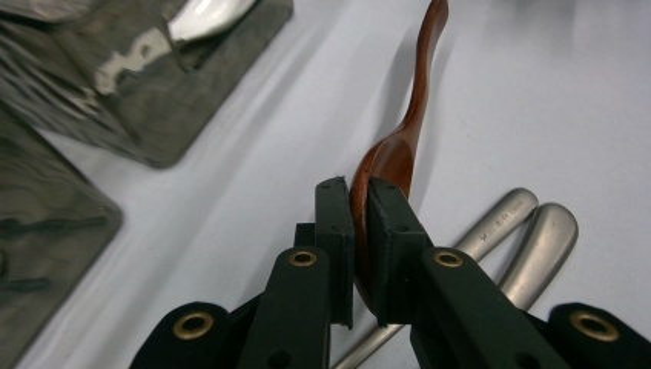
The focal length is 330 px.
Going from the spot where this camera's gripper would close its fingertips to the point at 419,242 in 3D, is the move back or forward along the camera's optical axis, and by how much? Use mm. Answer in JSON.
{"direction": "back", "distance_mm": 38}

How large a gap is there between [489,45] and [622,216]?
0.413 feet

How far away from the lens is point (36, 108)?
157 mm

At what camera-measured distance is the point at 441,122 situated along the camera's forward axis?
0.179 meters

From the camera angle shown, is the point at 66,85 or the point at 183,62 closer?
the point at 66,85

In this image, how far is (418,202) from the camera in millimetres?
153

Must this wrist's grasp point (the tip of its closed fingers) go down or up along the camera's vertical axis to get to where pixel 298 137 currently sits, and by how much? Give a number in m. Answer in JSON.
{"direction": "up", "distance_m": 0.032}

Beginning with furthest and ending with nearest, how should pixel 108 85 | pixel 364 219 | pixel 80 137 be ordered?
pixel 80 137
pixel 108 85
pixel 364 219

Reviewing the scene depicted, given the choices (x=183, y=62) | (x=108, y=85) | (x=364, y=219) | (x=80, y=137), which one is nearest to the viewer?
(x=364, y=219)

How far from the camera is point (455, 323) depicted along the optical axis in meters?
0.055

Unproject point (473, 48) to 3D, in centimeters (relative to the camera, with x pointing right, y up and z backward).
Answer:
(9.5, 8.7, -21.2)

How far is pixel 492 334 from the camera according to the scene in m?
0.051

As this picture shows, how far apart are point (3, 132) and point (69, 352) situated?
8.1 centimetres

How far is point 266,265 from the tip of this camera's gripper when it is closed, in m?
0.050

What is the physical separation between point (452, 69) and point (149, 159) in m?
0.175

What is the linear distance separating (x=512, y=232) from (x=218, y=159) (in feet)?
0.460

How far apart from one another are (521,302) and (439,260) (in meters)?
0.079

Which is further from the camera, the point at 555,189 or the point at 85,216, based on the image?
the point at 555,189

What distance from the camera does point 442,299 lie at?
0.197ft

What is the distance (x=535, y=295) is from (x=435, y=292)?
89 mm

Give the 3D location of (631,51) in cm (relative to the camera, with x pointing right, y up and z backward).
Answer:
(19.2, 8.3, -20.8)

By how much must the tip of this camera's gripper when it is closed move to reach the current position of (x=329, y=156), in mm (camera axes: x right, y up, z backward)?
(-8, 22, -54)

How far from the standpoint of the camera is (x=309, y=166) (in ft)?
0.539

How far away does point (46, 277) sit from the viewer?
119 mm

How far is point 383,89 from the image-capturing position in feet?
0.632

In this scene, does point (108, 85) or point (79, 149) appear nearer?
point (108, 85)

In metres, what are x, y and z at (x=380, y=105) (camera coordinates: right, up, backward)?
(0.030, 0.044, -0.186)
